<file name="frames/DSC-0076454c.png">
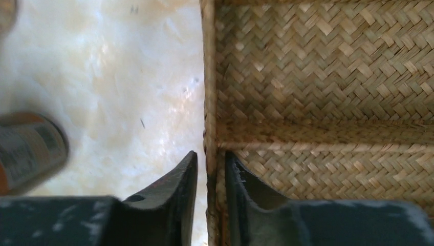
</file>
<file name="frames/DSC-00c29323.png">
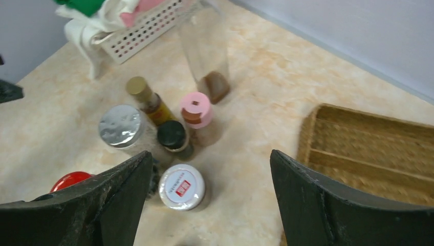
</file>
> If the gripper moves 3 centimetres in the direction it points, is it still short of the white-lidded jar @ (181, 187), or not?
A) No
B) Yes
B)
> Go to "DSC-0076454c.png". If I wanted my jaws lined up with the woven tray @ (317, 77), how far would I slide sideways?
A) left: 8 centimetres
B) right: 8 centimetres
B)
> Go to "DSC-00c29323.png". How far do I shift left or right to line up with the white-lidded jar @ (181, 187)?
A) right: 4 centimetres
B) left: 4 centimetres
B)
